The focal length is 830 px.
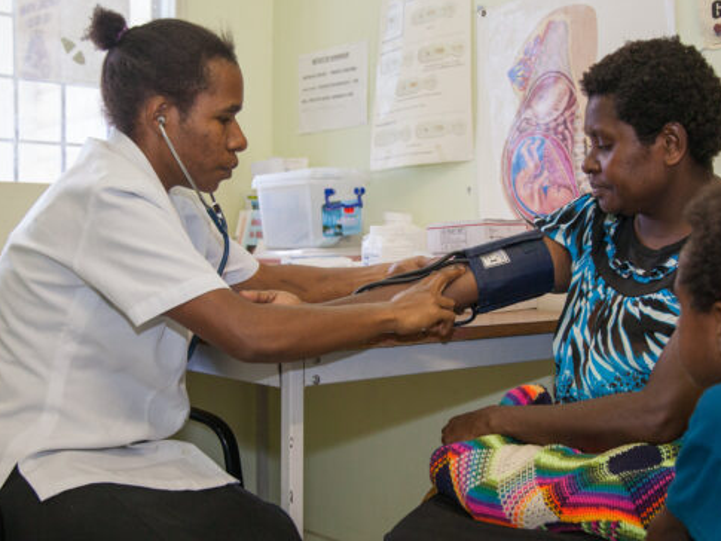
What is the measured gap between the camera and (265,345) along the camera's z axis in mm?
1196

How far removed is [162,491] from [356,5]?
5.64 feet

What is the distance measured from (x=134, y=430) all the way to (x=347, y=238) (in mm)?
1161

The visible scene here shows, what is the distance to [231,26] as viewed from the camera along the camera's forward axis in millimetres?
2729

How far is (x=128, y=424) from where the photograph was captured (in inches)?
50.6

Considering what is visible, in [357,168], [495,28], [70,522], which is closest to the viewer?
[70,522]

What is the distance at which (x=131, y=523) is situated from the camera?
1.15m

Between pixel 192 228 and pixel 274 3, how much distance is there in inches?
58.1

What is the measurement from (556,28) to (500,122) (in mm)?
265

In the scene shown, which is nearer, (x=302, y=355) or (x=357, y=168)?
(x=302, y=355)

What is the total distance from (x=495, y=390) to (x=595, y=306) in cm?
88

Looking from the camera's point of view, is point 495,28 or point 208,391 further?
point 208,391

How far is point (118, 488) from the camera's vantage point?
3.93 feet

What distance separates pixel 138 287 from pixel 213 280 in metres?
0.10

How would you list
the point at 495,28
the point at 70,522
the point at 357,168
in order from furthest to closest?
the point at 357,168, the point at 495,28, the point at 70,522

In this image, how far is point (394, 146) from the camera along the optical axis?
2338mm

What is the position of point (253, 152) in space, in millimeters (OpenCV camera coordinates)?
(-361, -399, 2794)

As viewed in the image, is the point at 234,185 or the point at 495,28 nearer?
the point at 495,28

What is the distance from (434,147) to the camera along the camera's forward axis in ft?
7.27

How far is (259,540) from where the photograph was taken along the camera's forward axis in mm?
1218

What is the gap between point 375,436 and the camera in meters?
2.43

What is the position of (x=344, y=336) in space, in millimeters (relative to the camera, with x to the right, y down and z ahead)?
(-25, 100, 1251)

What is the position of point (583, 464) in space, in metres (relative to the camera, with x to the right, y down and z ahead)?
(0.29, 0.25, 1.07)
